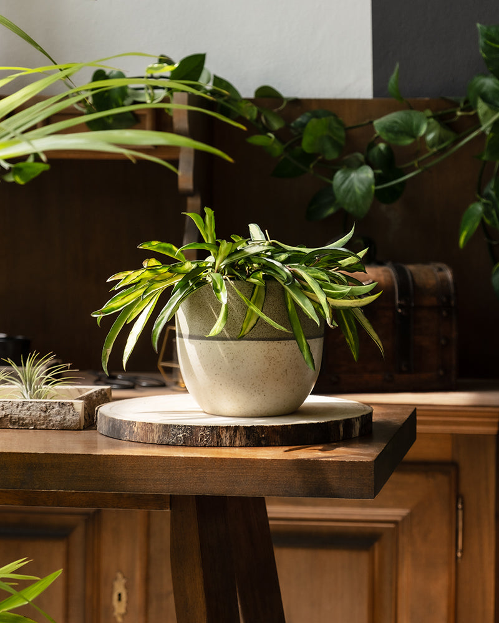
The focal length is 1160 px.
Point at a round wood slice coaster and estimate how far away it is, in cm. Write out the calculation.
Location: (232, 430)
Edge pixels: (97, 422), (370, 424)
Span in pixels = sqrt((370 - 97)^2 + (424 - 422)^2) = 273 px
Actual span ≈ 26.5 cm
Depth = focal length * actual span / span in pixels = 1160 * 26.5 / 273 = 112.6 cm
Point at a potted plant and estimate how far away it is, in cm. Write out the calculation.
Location: (244, 315)
Edge pixels: (95, 313), (369, 323)
Span in pixels = sqrt((369 - 95)^2 + (323 - 313)^2) = 274 px
Actual span ≈ 27.7 cm
Depth = focal length * actual span / span in pixels = 1160 * 27.7 / 274 = 117.3 cm
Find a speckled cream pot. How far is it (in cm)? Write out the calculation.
Location: (246, 358)
Edge pixels: (177, 326), (313, 385)
Span in pixels = sqrt((313 - 177)^2 + (385 - 326)^2) = 148 px
Actual span ≈ 14.9 cm
Depth = focal length * actual span / span in pixels = 1160 * 14.9 / 148 = 116.8 cm
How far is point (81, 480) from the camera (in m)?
1.062
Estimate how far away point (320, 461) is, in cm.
103.9
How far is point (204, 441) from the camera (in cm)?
110.0
